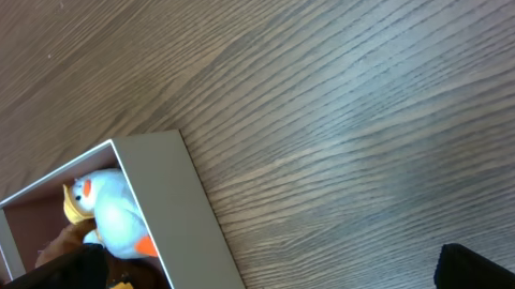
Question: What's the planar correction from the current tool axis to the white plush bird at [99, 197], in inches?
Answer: Left by 6.4 inches and down by 4.8 inches.

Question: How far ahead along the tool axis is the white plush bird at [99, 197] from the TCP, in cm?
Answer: About 20.6 centimeters.

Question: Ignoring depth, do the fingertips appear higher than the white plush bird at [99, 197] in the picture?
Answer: No.

